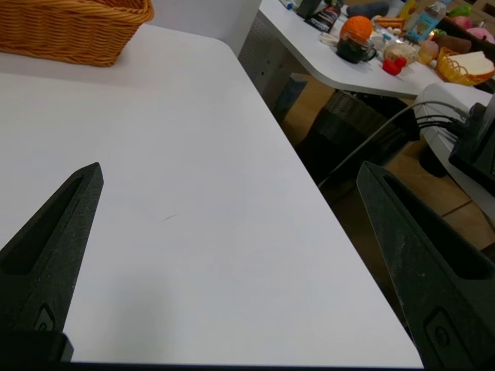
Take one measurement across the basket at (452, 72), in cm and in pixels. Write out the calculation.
Physical size ≈ 13.5 cm
Edges: (437, 60), (481, 82)
Apparent size = √((481 − 437)² + (82 − 60)²) = 49 px
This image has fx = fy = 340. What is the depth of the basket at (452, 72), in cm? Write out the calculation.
Depth = focal length × physical size ÷ apparent size = 340 × 13.5 ÷ 49 = 93.7 cm
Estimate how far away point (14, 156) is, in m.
0.297
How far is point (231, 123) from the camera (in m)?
0.444
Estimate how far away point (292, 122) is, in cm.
201.8
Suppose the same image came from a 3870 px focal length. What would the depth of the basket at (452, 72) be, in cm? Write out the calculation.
Depth = focal length × physical size ÷ apparent size = 3870 × 13.5 ÷ 49 = 1066.2 cm
